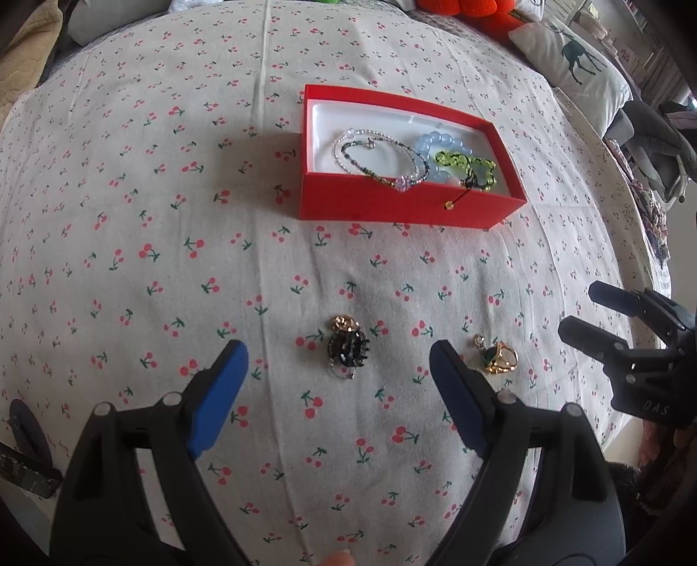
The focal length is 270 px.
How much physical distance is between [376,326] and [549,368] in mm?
182

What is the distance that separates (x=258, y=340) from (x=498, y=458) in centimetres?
14.2

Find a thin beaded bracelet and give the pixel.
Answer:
(379, 155)

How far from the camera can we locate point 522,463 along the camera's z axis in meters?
0.041

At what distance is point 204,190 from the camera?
0.580 ft

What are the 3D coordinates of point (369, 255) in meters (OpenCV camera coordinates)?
(0.023, -0.014, 0.192)

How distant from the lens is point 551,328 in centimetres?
20.2

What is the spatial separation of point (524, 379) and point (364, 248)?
0.583 feet

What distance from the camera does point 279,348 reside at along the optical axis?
15.8 centimetres

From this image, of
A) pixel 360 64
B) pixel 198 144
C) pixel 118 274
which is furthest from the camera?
pixel 360 64

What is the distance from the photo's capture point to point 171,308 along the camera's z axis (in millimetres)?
147

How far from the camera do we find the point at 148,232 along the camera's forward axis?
0.521ft

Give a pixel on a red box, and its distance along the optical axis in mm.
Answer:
(409, 211), 190 mm

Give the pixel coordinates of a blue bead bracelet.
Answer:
[435,144]

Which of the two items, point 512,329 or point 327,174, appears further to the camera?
point 512,329

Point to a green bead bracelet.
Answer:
[466,163]

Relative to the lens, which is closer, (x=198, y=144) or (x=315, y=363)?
(x=315, y=363)

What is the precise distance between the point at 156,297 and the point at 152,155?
0.432 feet

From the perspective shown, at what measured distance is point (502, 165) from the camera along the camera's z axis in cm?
19.4

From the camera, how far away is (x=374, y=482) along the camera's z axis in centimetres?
13.4

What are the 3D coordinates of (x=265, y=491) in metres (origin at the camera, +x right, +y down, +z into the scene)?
(-0.044, 0.134, 0.121)
